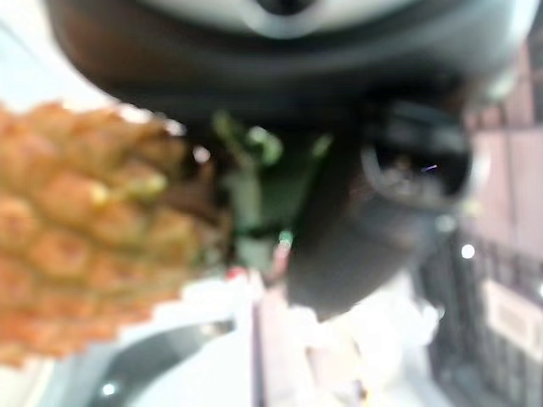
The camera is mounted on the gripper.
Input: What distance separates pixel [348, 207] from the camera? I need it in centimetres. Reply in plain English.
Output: I'd say 5.6 cm.
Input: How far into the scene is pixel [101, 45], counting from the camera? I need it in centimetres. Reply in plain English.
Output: Roughly 4.5 cm.
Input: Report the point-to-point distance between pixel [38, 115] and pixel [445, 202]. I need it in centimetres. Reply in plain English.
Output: 12.8 cm or so.
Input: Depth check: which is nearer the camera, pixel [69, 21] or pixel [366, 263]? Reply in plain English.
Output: Going with pixel [69, 21].
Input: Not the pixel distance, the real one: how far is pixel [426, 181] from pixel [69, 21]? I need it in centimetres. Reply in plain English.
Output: Estimated: 7.0 cm.
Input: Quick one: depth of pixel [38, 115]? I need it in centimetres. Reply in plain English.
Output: About 9.0 cm.
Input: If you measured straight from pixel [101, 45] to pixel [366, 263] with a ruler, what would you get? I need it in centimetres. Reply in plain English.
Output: Straight line: 7.0 cm.
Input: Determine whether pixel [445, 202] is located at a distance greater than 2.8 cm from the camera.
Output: yes
